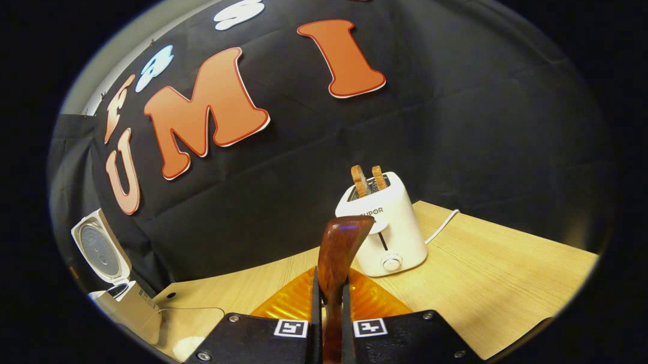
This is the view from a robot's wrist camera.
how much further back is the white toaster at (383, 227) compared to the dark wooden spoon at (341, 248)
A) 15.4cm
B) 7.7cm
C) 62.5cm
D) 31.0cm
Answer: A) 15.4cm
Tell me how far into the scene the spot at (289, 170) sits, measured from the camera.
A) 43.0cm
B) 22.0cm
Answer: A) 43.0cm
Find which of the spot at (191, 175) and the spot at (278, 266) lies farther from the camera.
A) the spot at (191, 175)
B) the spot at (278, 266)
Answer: B) the spot at (278, 266)
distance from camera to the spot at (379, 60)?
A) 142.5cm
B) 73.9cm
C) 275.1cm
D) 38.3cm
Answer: D) 38.3cm
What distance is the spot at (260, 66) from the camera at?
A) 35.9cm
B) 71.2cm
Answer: A) 35.9cm
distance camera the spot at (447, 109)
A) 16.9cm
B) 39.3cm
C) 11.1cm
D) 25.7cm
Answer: B) 39.3cm
